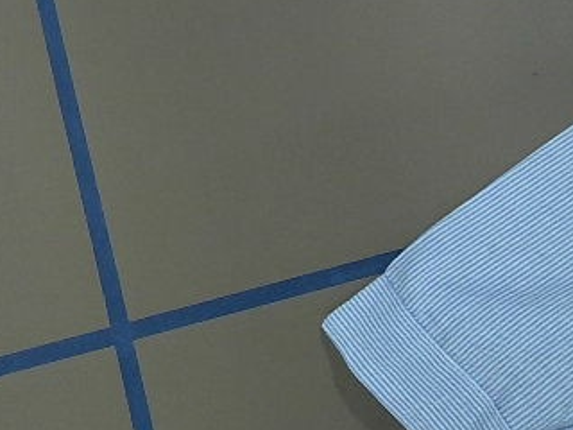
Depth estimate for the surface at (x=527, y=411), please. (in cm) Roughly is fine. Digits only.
43
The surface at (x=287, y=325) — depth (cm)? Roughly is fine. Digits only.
44
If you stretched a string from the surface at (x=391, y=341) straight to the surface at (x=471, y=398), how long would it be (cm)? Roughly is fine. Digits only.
5
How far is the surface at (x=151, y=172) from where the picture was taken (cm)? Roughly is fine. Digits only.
46
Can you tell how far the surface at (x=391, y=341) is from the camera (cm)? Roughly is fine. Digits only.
44
